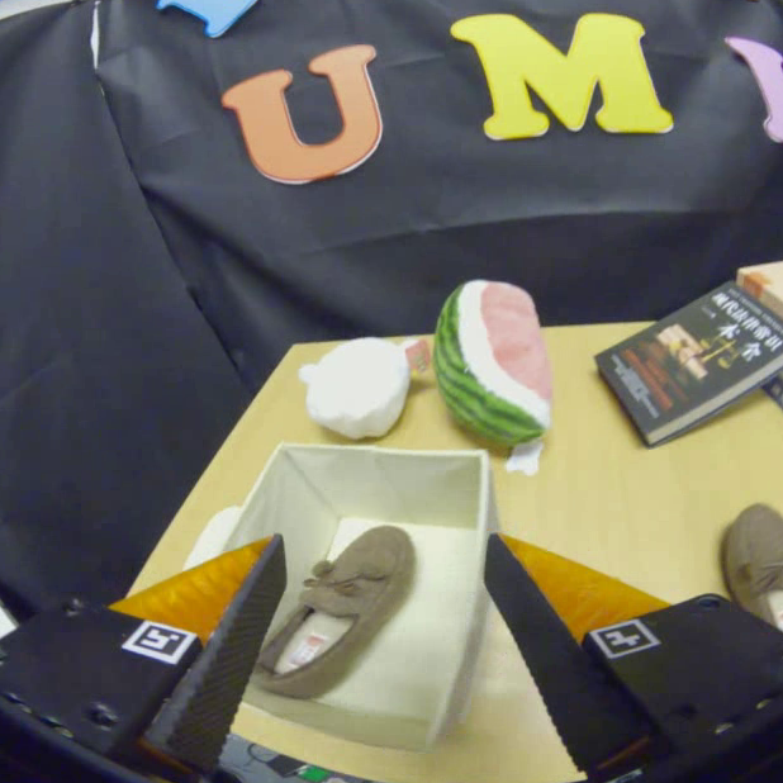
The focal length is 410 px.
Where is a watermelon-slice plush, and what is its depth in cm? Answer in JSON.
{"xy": [494, 381], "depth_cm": 45.1}
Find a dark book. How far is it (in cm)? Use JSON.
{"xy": [692, 362], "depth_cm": 42.6}
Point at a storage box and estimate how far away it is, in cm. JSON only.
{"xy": [331, 489], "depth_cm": 38.9}
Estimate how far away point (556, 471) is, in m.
0.444
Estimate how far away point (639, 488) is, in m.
0.385
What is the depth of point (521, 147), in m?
0.593
